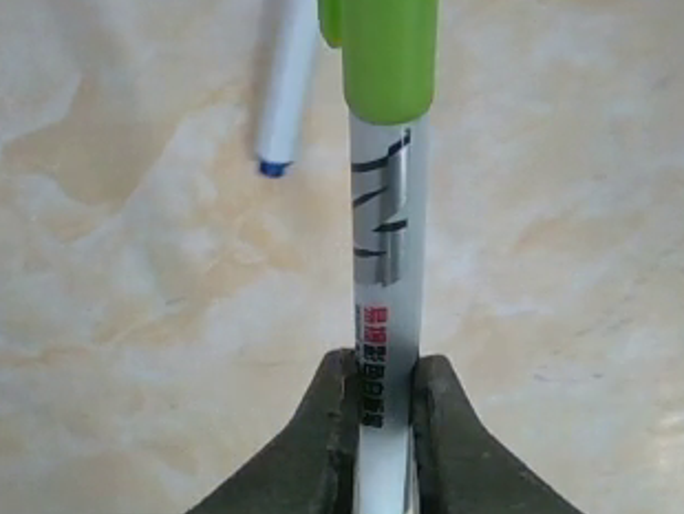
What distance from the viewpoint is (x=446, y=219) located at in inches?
9.43

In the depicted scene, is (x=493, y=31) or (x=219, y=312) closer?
(x=493, y=31)

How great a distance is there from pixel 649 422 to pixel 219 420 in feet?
0.479

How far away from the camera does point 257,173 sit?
0.224 m

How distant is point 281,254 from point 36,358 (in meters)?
0.074

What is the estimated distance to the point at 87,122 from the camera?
211 mm

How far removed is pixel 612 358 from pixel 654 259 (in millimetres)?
37

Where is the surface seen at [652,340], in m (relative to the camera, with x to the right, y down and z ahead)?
(0.100, 0.027, 0.273)

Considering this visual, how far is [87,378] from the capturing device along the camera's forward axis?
247 mm

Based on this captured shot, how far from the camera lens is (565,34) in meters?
0.218

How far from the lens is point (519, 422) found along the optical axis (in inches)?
11.07

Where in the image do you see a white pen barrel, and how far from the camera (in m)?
(382,212), 0.113 m

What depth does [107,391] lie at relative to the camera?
0.250 metres

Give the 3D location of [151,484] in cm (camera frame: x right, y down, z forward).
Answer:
(-5.9, 7.1, 27.0)

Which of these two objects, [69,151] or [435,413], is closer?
[435,413]

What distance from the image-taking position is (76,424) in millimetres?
254

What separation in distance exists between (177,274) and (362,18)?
0.151 metres

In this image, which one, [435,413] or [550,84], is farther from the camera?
[550,84]
